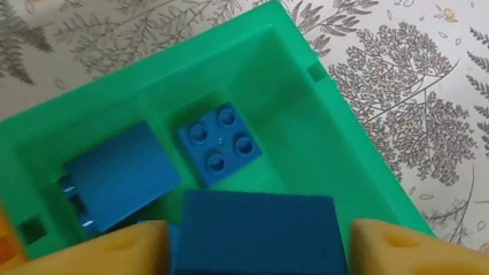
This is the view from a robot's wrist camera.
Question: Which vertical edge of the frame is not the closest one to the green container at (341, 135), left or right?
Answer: Left

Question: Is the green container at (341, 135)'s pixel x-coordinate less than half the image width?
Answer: No

